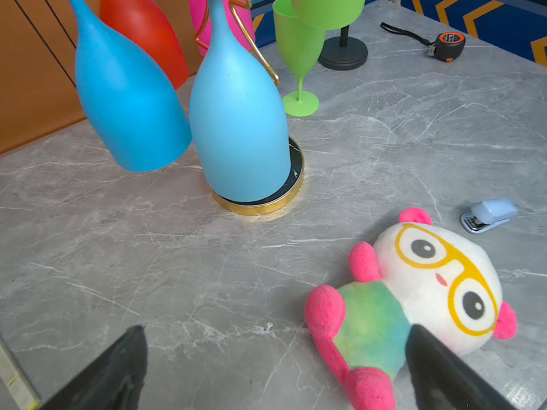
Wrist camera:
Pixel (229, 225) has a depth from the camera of 39.0 cm.
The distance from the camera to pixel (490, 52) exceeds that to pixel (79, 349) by 23.5 cm.
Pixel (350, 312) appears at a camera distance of 26.1 cm.
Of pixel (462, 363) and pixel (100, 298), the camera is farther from pixel (100, 298).
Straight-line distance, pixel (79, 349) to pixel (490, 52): 86.2 cm.
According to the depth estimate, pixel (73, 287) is 36.2 cm from the camera.
